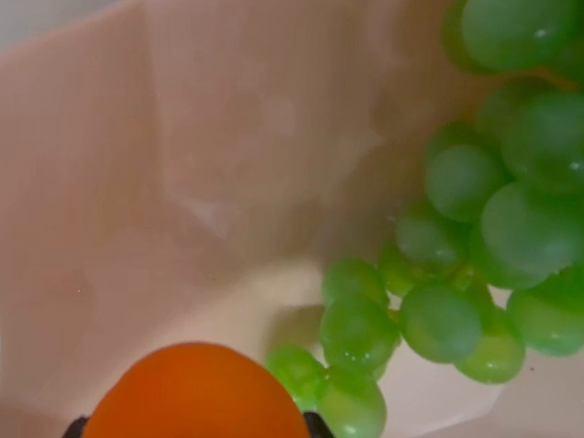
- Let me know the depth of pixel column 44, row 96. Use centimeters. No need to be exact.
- 8 cm
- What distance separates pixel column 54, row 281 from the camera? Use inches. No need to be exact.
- 4 in
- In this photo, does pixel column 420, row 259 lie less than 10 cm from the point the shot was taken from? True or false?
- false
